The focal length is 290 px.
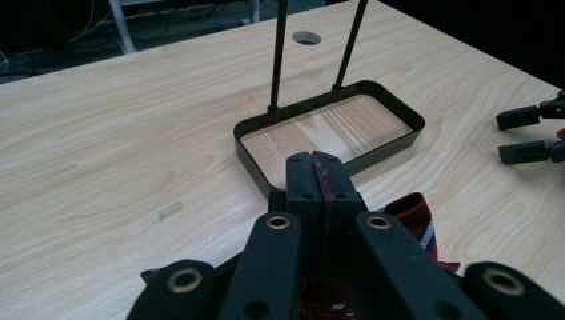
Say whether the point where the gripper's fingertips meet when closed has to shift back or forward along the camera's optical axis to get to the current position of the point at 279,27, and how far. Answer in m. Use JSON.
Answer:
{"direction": "forward", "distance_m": 0.127}

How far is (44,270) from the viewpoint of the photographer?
0.711ft

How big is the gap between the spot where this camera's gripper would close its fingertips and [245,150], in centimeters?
16.6

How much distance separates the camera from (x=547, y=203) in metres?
0.297

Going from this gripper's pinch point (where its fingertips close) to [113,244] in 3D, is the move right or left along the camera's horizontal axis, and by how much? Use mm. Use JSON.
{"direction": "left", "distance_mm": 147}

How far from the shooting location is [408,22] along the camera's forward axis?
0.564m

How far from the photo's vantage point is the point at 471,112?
0.388 metres

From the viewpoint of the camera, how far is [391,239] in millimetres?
66

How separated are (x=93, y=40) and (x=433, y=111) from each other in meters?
1.867

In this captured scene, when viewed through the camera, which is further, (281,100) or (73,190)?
(281,100)

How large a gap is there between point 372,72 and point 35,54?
181.4 centimetres

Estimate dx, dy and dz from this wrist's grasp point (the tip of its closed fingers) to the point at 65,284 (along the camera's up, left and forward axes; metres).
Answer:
(-0.084, 0.170, 0.098)

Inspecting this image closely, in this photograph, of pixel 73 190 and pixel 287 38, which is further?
pixel 287 38

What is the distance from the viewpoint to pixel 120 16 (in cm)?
136.7

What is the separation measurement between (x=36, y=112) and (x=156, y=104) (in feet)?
0.419

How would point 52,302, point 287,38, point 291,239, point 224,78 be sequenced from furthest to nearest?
point 287,38 → point 224,78 → point 52,302 → point 291,239

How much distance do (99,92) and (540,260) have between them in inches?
19.47

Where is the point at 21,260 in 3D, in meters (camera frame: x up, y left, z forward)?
(-0.077, 0.200, 0.220)

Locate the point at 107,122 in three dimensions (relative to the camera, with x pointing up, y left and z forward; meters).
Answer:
(0.043, 0.197, 0.322)

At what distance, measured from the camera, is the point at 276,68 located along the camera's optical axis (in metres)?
0.271

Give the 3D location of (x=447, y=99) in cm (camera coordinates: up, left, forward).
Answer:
(8.6, -23.1, 40.4)

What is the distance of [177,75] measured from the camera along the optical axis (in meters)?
0.389

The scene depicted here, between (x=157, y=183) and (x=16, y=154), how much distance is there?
14.7cm

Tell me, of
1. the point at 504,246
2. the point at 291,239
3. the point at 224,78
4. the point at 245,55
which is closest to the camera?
the point at 291,239

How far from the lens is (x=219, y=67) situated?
40.7cm

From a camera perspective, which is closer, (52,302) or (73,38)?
(52,302)

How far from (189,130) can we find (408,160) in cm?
24.6
